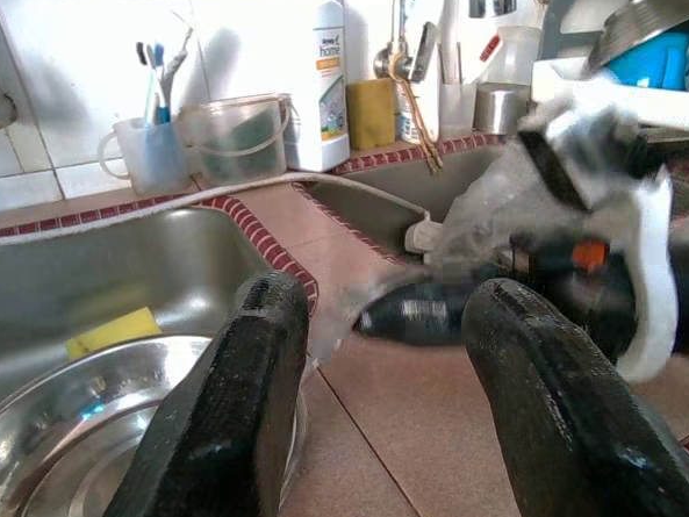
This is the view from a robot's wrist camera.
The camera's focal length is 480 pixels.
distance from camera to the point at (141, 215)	509 millimeters
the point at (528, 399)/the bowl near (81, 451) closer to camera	The point at (528, 399)
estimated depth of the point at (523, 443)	74 millimeters
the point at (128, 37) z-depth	525 millimeters
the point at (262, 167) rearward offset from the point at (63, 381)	284 millimeters
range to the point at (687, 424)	210 millimeters
